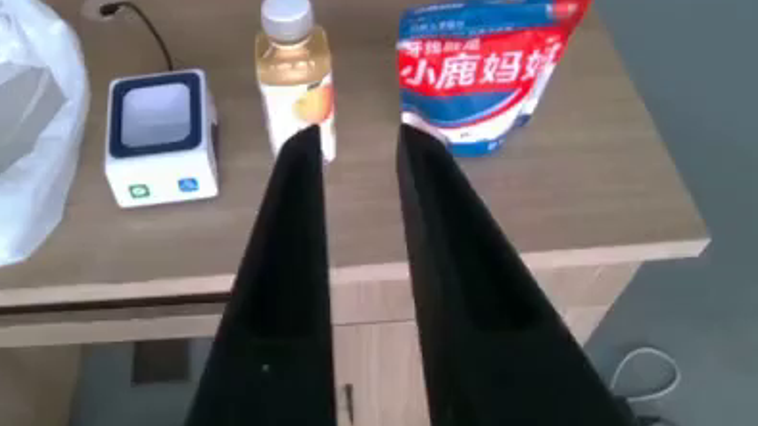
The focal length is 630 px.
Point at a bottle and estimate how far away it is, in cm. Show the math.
Location: (292, 66)
Edge pixels: (258, 81), (332, 73)
Size in pixels = √((332 − 258)² + (81 − 73)²) = 74 px
Real size ≈ 6.0 cm
Depth = focal length × real size / size in pixels = 630 × 6.0 / 74 = 51.1 cm
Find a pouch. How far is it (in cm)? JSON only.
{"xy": [484, 66], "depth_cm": 53.7}
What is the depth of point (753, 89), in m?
1.688
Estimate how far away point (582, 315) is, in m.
0.690
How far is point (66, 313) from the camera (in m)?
0.637
